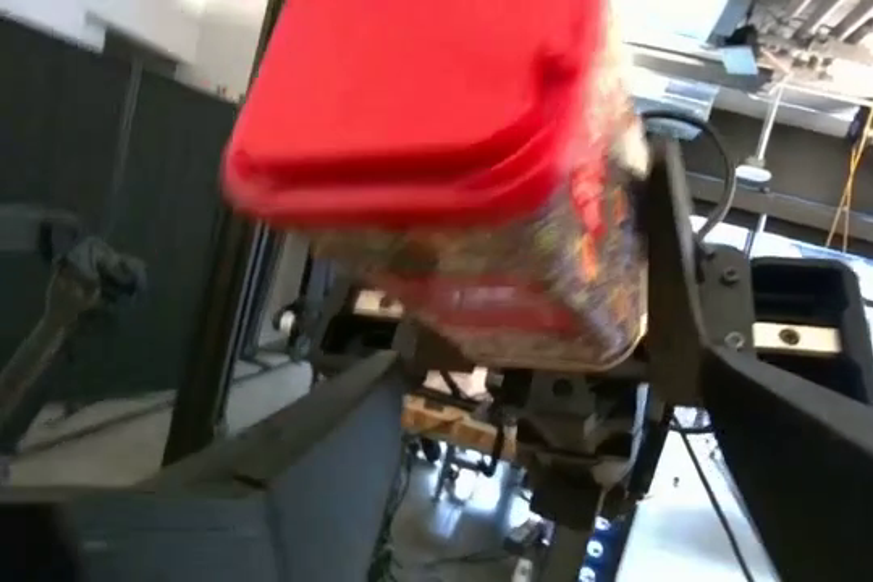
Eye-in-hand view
Seen from the gripper's frame, the fingertips reach the red lid located at (430, 105) by moving 1.9 cm left, 5.4 cm up and 3.6 cm back.
